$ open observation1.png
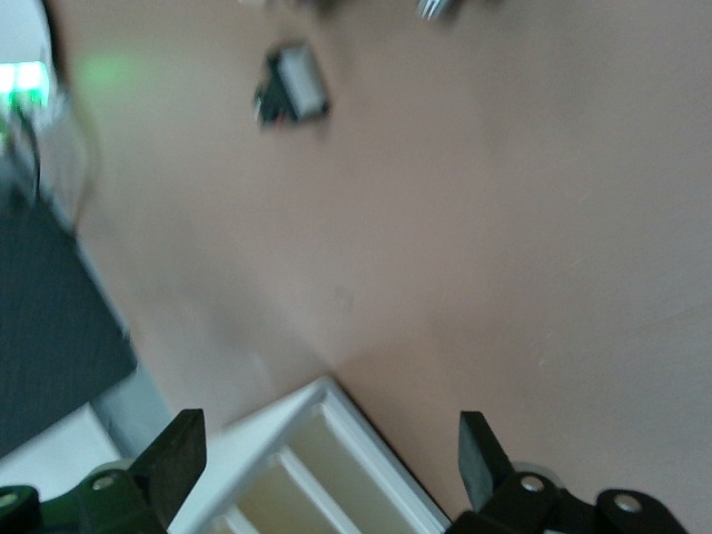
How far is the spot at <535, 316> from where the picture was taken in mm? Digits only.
301

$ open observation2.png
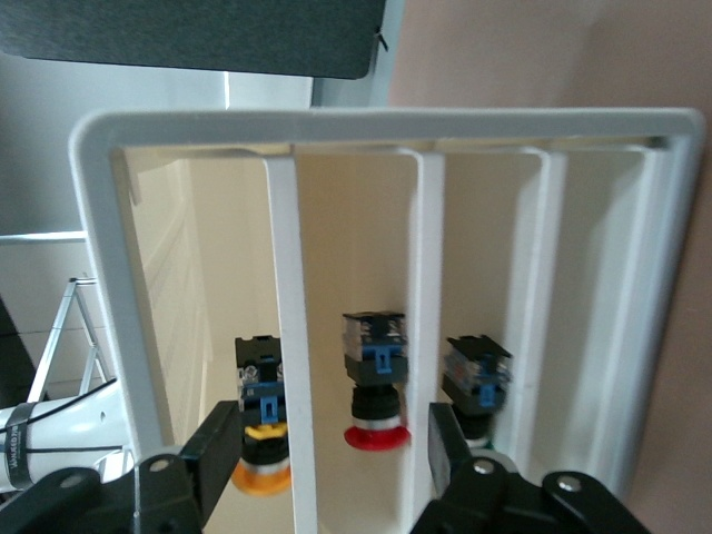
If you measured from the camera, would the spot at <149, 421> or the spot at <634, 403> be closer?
spot at <149, 421>

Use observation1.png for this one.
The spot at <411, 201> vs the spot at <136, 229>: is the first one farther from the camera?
No

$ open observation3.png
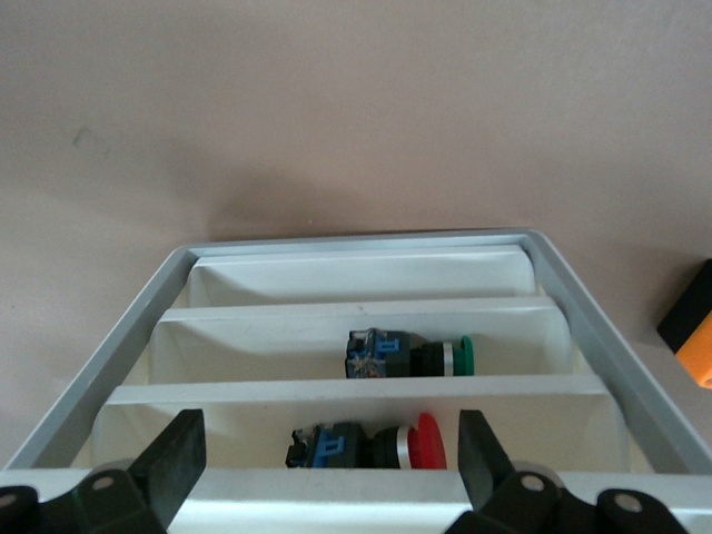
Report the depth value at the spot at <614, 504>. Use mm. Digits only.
97

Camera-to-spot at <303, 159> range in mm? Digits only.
312

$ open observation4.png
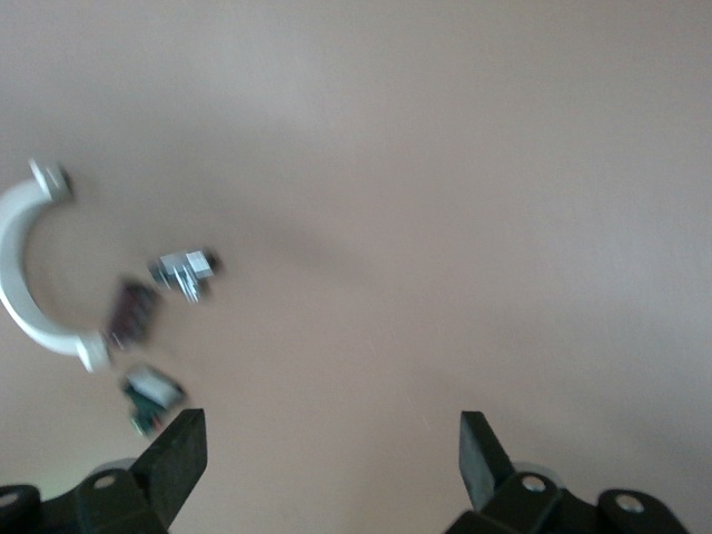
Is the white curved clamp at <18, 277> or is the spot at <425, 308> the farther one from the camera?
white curved clamp at <18, 277>

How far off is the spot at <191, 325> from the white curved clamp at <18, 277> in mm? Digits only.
200

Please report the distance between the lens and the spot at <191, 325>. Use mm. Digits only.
420

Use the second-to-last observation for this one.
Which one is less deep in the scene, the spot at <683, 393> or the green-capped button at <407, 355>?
green-capped button at <407, 355>

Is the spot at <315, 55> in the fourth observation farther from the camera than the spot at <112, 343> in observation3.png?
Yes

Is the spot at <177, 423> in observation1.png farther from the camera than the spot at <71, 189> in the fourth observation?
No

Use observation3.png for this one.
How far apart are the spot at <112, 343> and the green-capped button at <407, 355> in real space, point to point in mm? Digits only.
171

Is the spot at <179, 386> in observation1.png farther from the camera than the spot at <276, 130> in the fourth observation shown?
Yes

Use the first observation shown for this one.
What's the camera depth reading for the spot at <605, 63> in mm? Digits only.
218

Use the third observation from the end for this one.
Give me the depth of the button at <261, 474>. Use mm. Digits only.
240

